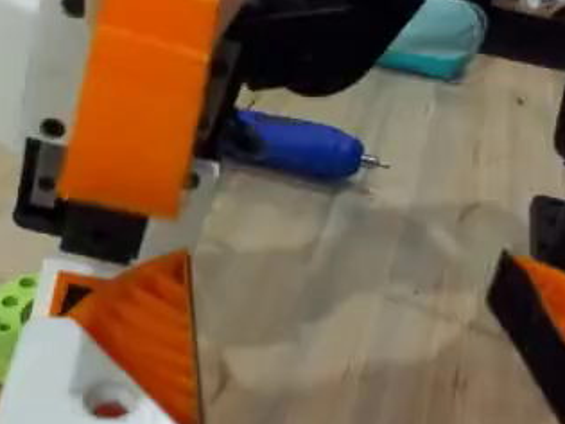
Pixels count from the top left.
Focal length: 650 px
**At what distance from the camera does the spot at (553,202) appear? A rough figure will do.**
56 cm

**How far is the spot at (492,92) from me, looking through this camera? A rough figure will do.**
78 cm

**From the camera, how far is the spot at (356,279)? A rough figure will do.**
46 cm

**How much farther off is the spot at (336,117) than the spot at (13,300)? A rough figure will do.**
30 cm

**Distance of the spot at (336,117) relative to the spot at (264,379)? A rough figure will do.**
36 cm

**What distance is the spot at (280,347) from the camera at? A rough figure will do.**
39 cm

